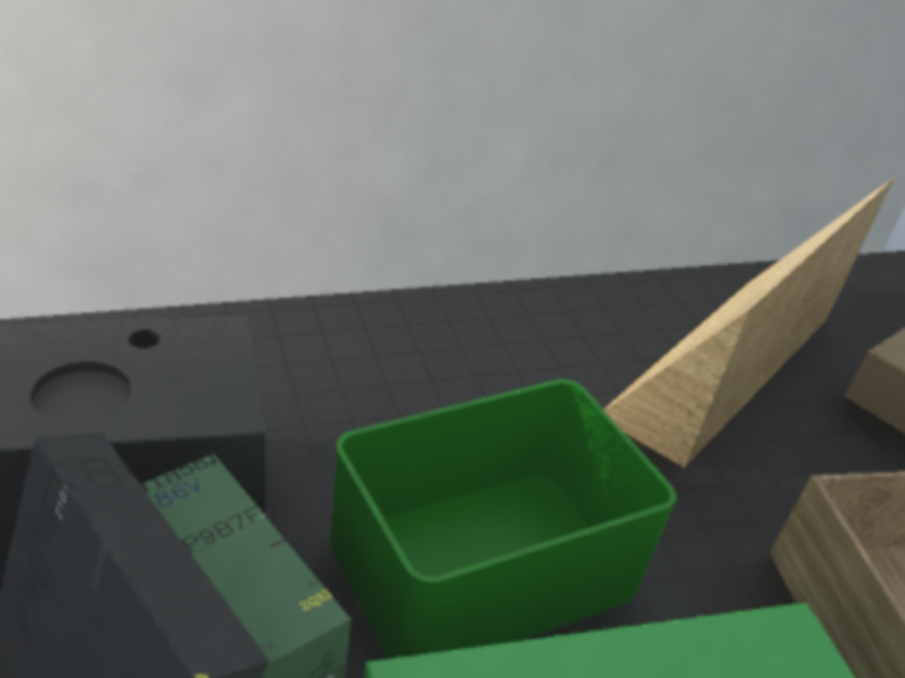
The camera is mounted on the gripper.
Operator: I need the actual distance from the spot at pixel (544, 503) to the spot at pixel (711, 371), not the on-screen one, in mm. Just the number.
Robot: 75
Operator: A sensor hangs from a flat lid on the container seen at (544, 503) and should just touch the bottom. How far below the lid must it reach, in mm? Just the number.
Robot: 44
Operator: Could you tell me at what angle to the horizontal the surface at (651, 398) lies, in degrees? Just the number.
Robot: 90
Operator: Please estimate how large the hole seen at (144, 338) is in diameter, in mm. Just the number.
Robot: 10
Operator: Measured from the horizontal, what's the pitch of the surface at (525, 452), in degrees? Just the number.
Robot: 90
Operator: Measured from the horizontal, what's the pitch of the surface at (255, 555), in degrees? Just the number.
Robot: 0
